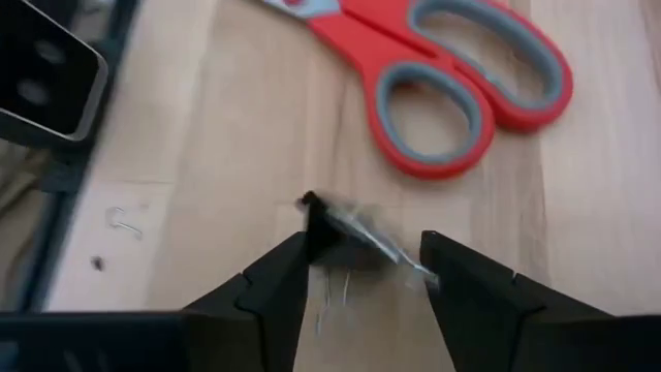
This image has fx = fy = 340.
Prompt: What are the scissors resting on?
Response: The scissors are lying on a light wooden surface.

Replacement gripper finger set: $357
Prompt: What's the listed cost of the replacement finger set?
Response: $357

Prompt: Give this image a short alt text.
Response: Gripper over a wooden tabletop near red-handled scissors

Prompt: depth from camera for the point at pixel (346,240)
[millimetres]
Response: 112 mm

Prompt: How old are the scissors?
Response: Can't tell from the photo.

